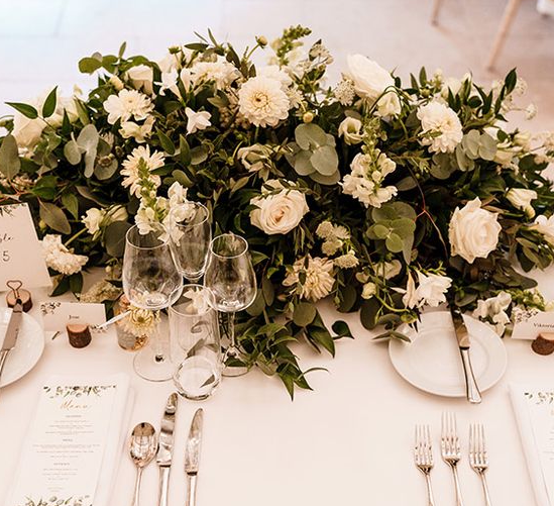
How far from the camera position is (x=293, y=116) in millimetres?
1544

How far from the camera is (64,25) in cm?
395

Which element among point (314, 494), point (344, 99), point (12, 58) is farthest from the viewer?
point (12, 58)

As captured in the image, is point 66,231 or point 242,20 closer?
point 66,231

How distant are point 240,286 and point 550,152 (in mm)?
703

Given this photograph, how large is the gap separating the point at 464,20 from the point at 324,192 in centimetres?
290

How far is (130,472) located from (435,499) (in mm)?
472

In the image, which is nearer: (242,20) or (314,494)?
(314,494)

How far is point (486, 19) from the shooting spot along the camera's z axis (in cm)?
409

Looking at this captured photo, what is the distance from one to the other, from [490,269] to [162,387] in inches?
25.4

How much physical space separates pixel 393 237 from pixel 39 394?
2.14 feet

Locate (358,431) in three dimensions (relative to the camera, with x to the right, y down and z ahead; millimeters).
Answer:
(134, 293, 1364)

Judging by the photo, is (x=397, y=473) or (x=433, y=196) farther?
(x=433, y=196)

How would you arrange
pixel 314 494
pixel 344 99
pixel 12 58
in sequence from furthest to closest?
1. pixel 12 58
2. pixel 344 99
3. pixel 314 494

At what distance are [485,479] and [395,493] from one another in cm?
14

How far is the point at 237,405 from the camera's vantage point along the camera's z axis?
1400 mm

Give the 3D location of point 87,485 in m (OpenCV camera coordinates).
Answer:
(-0.28, 0.35, 1.25)

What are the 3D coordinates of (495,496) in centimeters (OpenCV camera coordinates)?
(33, 37, 126)

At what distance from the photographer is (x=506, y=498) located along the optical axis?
1.26 meters

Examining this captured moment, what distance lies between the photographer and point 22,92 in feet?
11.6

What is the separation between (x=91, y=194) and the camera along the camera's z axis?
1.55 meters

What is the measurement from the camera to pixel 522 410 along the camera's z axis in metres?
1.37

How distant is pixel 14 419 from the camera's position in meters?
1.38
